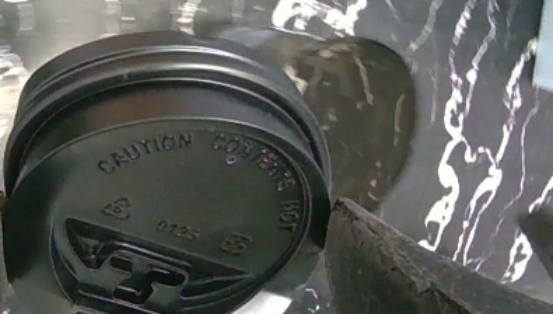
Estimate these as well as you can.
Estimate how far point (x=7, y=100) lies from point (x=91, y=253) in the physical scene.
159mm.
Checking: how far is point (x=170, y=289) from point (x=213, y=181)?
32mm.
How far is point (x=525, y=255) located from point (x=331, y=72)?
356mm.
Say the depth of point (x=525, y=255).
525mm.
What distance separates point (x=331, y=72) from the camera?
236mm.
